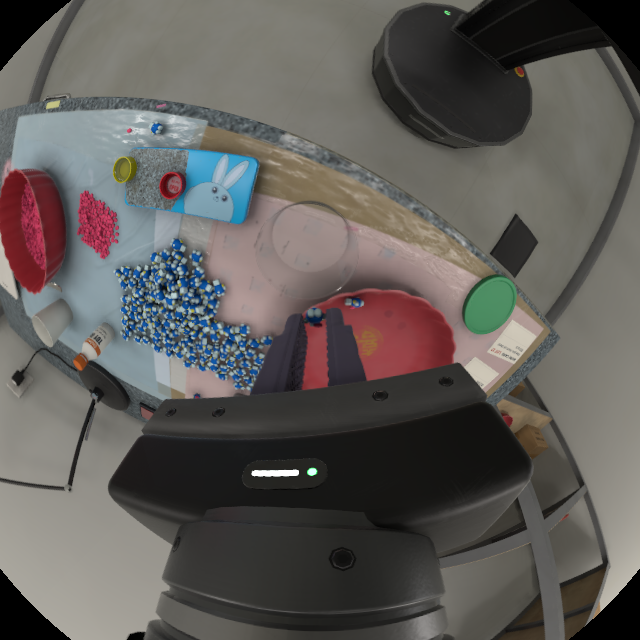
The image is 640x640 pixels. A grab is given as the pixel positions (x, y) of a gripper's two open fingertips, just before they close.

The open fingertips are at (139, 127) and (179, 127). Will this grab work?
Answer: Yes

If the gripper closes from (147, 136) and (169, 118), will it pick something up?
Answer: Yes

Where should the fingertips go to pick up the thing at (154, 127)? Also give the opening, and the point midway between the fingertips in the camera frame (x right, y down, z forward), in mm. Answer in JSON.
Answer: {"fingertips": [[149, 137], [166, 118]], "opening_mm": 29, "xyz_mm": [-176, -208, 164]}

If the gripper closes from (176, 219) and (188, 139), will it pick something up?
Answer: Yes

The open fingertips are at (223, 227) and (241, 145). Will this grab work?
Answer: No

